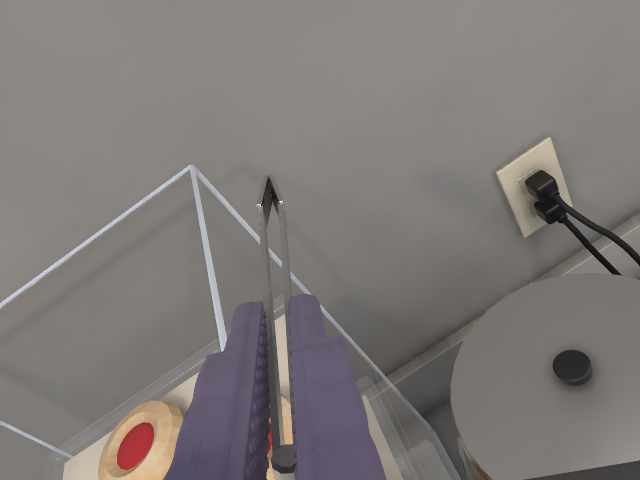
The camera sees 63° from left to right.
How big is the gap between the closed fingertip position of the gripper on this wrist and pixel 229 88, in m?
0.315

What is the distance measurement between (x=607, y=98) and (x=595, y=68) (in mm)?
45

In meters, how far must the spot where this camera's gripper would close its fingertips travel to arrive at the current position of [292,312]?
0.023

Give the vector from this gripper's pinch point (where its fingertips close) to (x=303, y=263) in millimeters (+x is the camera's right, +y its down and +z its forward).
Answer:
(-3, -8, 386)

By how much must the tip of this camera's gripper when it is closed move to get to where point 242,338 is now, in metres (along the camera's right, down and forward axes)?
(-0.009, -0.003, -0.040)

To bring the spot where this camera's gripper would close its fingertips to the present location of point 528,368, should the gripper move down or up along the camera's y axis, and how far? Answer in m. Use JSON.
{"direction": "down", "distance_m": 0.075}

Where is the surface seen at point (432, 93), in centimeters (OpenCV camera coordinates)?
(11.3, -14.7, 52.0)

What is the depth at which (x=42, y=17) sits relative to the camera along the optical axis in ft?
1.295

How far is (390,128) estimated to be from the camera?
0.528 m

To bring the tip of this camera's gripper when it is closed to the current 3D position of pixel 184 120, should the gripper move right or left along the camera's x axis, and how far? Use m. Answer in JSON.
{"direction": "left", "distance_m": 0.106}

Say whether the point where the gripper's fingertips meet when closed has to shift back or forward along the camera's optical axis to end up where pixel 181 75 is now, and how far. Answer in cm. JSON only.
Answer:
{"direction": "forward", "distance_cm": 24.0}

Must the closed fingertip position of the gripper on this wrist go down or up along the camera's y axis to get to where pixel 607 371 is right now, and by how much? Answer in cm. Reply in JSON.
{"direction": "down", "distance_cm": 6.9}

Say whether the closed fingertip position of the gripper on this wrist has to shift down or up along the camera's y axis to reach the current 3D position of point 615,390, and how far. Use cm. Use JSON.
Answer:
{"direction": "down", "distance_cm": 8.0}

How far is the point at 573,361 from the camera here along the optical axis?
0.406 m

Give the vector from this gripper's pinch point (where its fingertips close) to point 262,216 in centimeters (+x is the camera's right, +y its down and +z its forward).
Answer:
(-1.5, -4.7, 7.1)

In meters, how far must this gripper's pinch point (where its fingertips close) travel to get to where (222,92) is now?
0.314

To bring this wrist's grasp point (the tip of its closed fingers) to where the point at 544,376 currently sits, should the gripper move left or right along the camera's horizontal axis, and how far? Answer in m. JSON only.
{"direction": "right", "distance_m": 0.201}

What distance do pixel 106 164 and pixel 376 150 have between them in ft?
0.859

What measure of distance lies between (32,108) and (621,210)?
69.3cm

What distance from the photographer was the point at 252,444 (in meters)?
0.113
